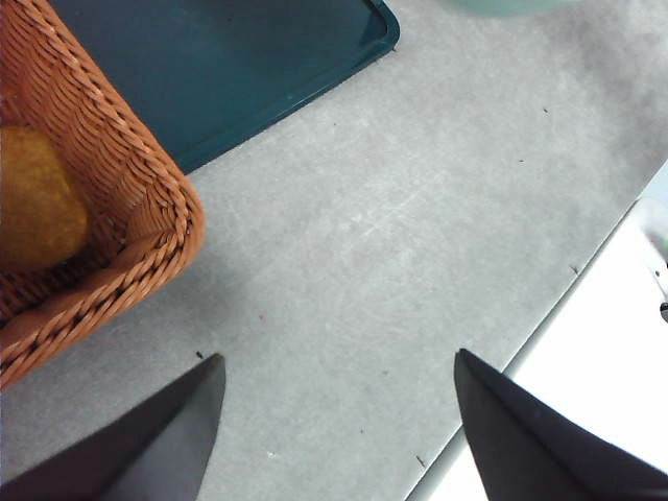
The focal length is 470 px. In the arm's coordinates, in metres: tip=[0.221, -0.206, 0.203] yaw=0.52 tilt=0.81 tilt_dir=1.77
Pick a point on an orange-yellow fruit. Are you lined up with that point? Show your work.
Orange-yellow fruit: at (31, 209)
Spot straight below the gripper: (247, 414)
Error right in the image ~ -0.115 m
Error up in the image ~ 0.083 m
Image right, in the arm's axes = (cos(yaw), sin(yaw)) = (cos(0.52), sin(0.52)) = (0.868, 0.497)
Image up, in the arm's axes = (-sin(yaw), cos(yaw)) = (-0.497, 0.868)
Move = error right * image right + error up * image up = -0.115 * (0.868, 0.497) + 0.083 * (-0.497, 0.868) = (-0.141, 0.015) m
Goal = tip + move = (0.221, -0.206) + (-0.141, 0.015) = (0.080, -0.191) m
Length of the move = sqrt((-0.141)**2 + 0.015**2) = 0.142 m
Lined up (within 0.02 m)? 0.142 >= 0.02, so no
